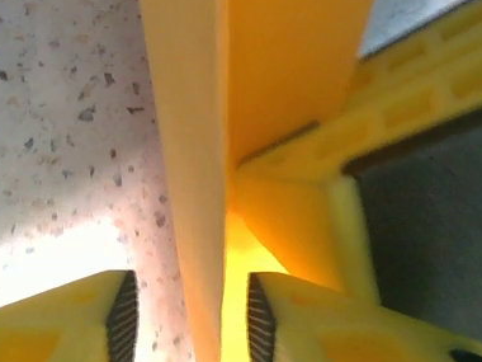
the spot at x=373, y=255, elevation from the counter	65 millimeters
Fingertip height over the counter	38 millimeters
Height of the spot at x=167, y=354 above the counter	0 millimeters
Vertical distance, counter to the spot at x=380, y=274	65 millimeters
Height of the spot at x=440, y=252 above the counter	72 millimeters
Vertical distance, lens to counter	117 millimeters
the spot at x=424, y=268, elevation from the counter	70 millimeters
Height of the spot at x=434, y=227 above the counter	72 millimeters
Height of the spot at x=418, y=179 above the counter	71 millimeters
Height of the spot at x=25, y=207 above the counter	0 millimeters
